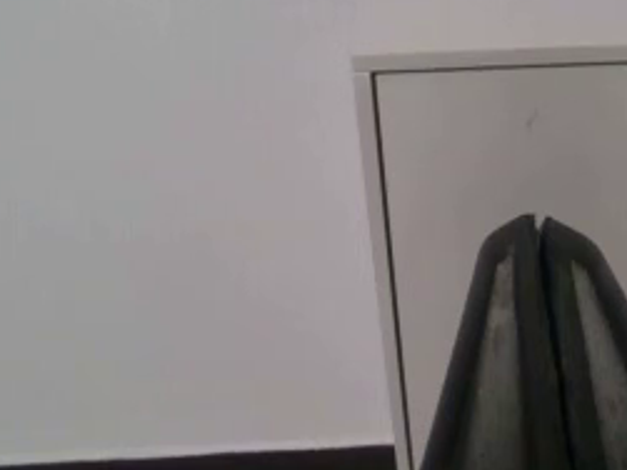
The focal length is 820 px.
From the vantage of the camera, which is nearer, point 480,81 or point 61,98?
point 480,81

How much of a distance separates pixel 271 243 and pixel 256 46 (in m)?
0.213

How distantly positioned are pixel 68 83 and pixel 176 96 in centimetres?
8.9

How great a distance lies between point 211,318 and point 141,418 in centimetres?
20.1

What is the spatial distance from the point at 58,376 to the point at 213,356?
18.1 cm

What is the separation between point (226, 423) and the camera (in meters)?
1.039

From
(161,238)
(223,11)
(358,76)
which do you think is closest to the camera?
(358,76)

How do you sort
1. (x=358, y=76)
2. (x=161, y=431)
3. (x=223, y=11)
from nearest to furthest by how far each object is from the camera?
(x=358, y=76)
(x=223, y=11)
(x=161, y=431)

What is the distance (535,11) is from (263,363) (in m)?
0.621

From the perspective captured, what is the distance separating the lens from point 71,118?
0.788 m

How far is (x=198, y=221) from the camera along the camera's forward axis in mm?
845

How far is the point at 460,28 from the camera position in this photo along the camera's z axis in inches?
16.78

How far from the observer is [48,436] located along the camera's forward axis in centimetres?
107.4

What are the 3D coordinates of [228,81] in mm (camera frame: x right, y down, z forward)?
(-69, -133, 748)

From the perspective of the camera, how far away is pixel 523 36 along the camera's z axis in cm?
41.3

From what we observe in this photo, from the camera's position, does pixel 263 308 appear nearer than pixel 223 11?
No

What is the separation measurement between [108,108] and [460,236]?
41.3cm

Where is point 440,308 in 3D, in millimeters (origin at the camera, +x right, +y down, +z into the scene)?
(81, 47, 512)

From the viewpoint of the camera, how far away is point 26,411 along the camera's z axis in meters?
1.046

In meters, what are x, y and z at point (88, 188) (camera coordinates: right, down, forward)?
(-0.206, -0.042, 0.833)

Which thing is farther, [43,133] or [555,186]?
[43,133]

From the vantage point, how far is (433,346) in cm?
53.2

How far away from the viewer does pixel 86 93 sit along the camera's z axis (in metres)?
0.770
